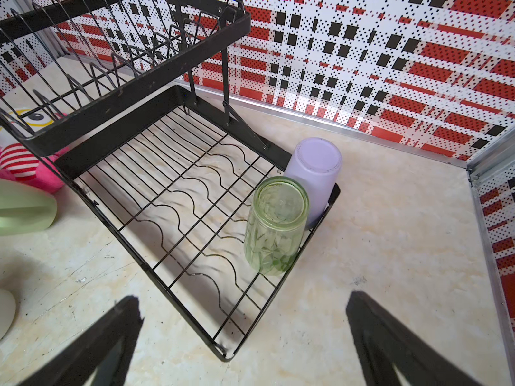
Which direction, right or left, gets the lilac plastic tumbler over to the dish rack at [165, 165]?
left
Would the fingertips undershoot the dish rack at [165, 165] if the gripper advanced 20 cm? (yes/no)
yes
